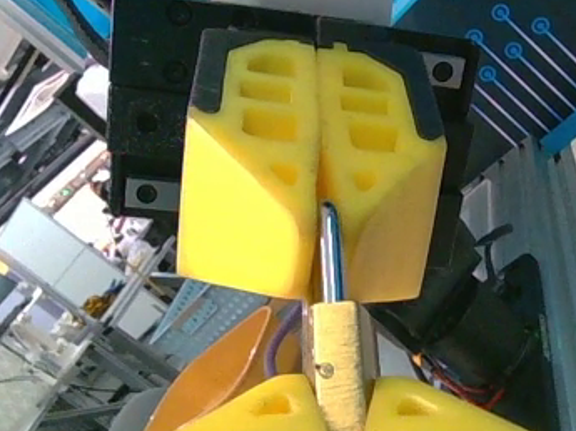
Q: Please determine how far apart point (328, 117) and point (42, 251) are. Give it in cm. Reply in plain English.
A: They're about 515 cm apart.
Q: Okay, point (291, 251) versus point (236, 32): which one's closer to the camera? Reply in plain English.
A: That's point (291, 251).
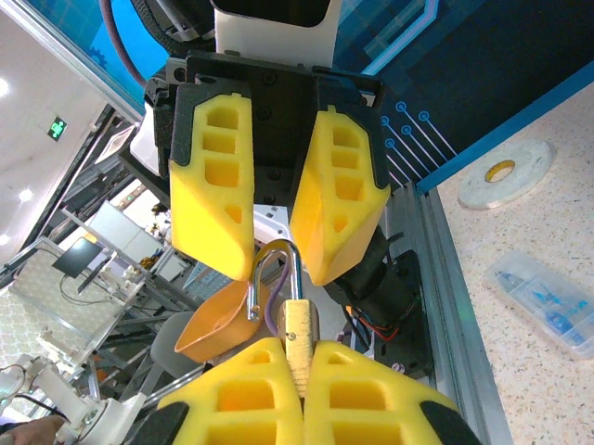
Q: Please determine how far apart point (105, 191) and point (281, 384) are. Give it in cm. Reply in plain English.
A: They're about 580 cm apart.
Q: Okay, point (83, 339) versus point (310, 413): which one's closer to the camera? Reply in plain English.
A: That's point (310, 413).
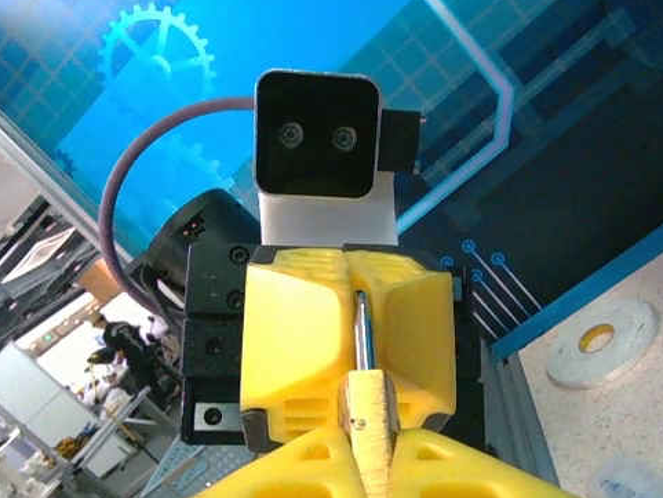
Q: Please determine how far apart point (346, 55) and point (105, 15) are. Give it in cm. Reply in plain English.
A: They're about 30 cm apart.
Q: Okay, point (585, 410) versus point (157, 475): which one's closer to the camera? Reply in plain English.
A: That's point (585, 410).
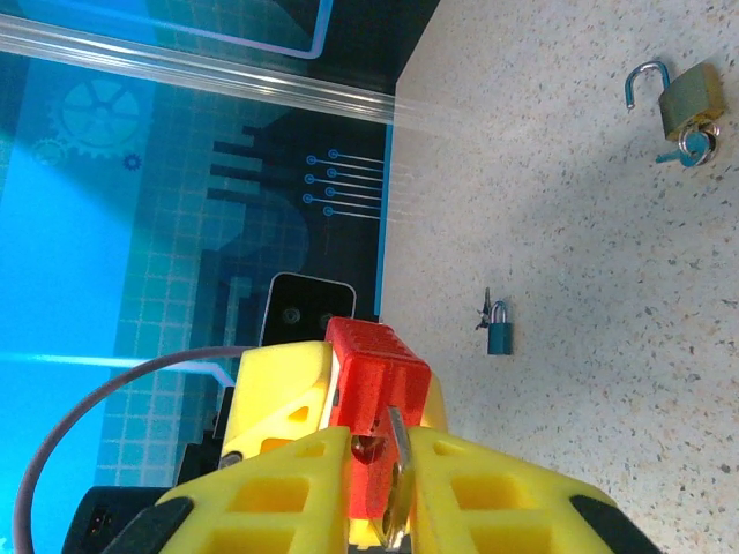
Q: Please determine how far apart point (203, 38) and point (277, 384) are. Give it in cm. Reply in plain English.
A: They're about 77 cm apart.
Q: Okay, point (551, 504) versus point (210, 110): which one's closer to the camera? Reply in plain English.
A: That's point (551, 504).
